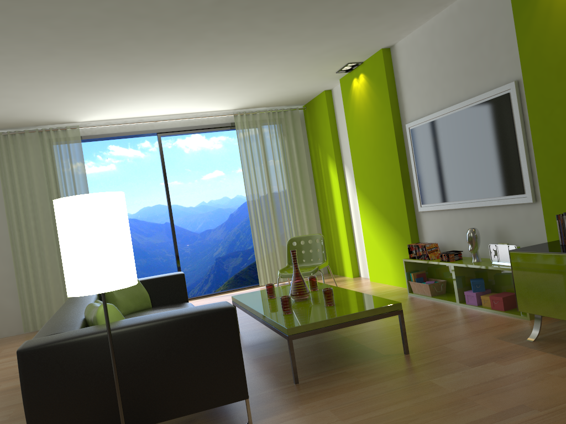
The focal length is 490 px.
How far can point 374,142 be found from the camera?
570 centimetres

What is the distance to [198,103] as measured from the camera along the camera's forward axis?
6.46m

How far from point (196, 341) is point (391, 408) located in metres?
1.03

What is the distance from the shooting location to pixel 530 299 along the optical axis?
311 centimetres

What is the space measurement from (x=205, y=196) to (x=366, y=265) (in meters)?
7.48

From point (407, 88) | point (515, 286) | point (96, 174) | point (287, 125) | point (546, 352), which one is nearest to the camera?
point (546, 352)

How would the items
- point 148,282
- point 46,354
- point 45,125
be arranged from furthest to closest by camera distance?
1. point 45,125
2. point 148,282
3. point 46,354

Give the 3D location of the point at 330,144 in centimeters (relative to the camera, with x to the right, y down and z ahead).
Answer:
(66, -95, 687)

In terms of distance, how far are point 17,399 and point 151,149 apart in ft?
32.8

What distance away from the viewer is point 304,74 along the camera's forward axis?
5.84 metres

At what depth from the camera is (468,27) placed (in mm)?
4141

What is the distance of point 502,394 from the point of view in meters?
2.43

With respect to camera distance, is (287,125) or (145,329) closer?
(145,329)

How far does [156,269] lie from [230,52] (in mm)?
9151

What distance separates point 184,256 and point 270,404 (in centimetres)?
1065

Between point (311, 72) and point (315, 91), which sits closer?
point (311, 72)

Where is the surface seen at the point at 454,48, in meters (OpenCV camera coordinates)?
(1.52, -1.45, 4.34)

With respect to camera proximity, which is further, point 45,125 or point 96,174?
point 96,174

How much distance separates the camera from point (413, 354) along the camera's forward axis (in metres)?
3.22

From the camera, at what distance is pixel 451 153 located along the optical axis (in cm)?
454

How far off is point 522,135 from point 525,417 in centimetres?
229

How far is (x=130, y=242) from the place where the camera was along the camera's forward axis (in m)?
2.09

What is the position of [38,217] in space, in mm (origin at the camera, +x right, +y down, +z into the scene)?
(-3139, 68, 6305)
